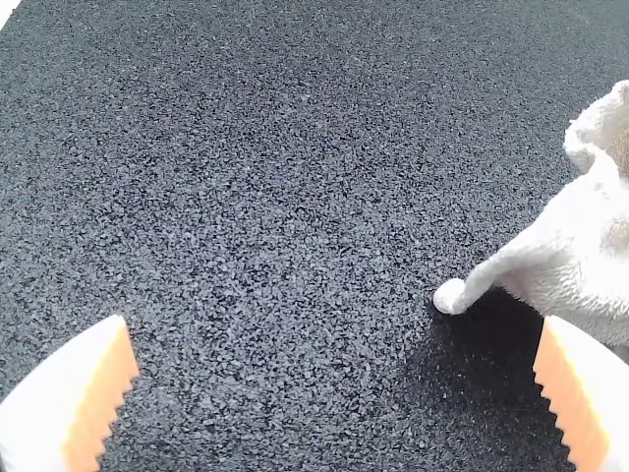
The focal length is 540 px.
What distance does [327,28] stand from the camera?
259mm

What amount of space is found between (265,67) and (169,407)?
15.5 cm

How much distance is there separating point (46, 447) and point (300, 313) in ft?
0.360

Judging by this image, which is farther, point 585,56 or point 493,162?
point 585,56

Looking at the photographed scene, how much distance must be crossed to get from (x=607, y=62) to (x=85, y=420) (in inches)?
14.74

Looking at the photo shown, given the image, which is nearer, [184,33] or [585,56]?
[184,33]

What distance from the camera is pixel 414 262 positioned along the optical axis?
19.5cm

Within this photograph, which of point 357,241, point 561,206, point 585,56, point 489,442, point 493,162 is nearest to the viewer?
point 561,206

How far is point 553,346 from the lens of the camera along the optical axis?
0.370 ft

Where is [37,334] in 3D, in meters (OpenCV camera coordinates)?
(-0.099, 0.029, 0.147)

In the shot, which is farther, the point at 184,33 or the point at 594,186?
the point at 184,33

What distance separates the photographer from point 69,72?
0.681ft

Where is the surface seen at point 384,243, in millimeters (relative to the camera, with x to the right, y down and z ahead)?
(15, -1, 196)

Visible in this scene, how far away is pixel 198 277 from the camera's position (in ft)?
0.566

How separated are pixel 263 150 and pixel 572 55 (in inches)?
9.06

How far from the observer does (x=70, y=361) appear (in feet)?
0.313

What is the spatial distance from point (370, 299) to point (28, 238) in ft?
0.410

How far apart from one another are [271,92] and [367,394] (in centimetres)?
13.3

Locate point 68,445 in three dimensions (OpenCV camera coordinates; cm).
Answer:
(-4.8, 3.5, 7.6)

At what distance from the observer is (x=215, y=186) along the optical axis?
0.193 m

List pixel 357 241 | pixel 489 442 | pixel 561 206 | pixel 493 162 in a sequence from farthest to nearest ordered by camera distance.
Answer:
pixel 493 162, pixel 357 241, pixel 489 442, pixel 561 206

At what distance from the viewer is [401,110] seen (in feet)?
0.774

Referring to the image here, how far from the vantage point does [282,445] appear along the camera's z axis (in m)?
0.150
